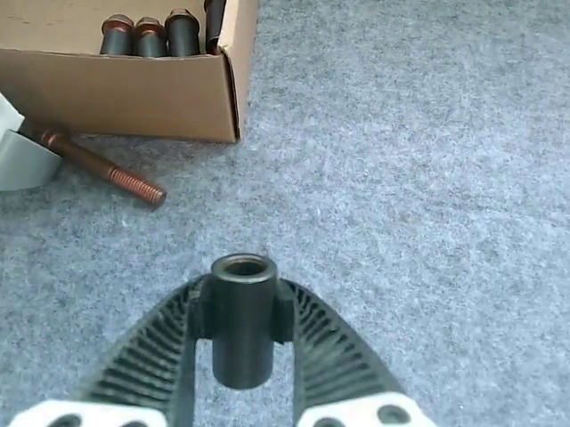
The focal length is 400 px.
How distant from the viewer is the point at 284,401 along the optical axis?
0.17 m

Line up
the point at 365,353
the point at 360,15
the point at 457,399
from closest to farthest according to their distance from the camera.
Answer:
the point at 365,353, the point at 457,399, the point at 360,15

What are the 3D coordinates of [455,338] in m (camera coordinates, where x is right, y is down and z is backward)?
(0.073, 0.056, -0.180)

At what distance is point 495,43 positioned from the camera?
0.24 meters

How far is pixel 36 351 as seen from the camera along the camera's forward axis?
0.594 feet

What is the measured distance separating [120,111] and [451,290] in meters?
0.18

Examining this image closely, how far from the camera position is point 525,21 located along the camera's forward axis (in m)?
0.25

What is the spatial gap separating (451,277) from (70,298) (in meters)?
0.18

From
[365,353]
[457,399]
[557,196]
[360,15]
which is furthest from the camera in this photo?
[360,15]

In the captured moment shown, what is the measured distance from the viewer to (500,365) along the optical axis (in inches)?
6.92

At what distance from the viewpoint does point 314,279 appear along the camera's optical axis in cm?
19.2

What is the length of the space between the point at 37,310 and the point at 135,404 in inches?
5.66

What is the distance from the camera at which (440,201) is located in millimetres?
206

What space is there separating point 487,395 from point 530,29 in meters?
0.22

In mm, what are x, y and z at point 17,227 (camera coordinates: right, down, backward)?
(-141, 7, -207)

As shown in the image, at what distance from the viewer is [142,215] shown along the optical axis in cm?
21.0

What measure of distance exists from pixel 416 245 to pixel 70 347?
16.8cm

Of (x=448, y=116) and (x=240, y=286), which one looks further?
(x=448, y=116)

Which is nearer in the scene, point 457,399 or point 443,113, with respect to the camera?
point 457,399

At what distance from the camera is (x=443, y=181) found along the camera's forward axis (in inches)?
8.24

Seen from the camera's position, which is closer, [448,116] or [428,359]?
[428,359]

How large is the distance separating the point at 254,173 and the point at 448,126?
0.11 m

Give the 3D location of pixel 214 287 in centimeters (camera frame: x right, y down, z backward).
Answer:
(-2.1, 2.1, -11.1)
